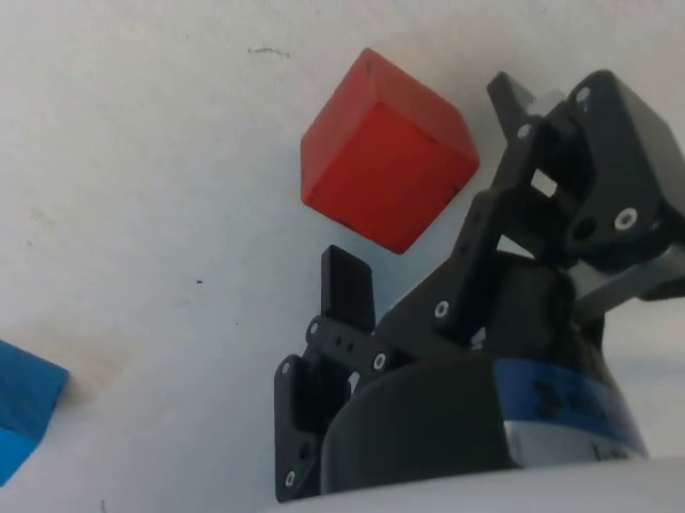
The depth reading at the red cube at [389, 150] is 9.0 inches.
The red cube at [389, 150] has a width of 2.5 inches.
